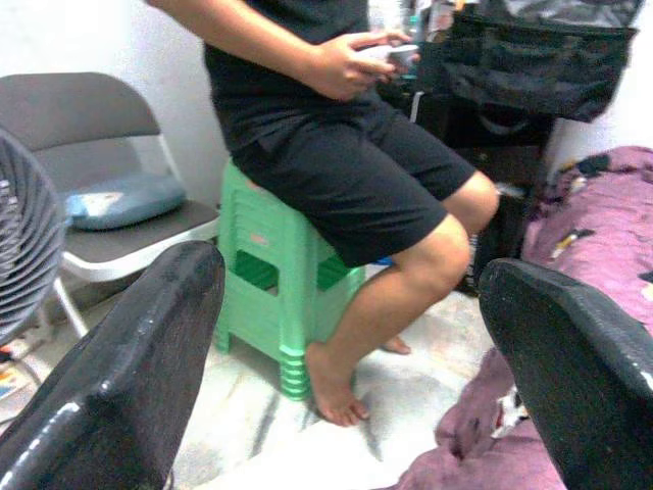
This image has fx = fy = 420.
Measured from the camera, the spot at pixel (316, 445) is ninety-two centimetres away.
The vector from the spot at pixel (555, 118) to the spot at pixel (355, 22) has a length of sixty-six centimetres.
As the crow flies, the spot at pixel (508, 54) to the spot at pixel (316, 445) is one hundred seven centimetres.
The distance between the lens and the spot at pixel (330, 404) is ninety-four centimetres.
Judging by eye, the spot at pixel (606, 196) is one hundred sixteen centimetres from the camera.
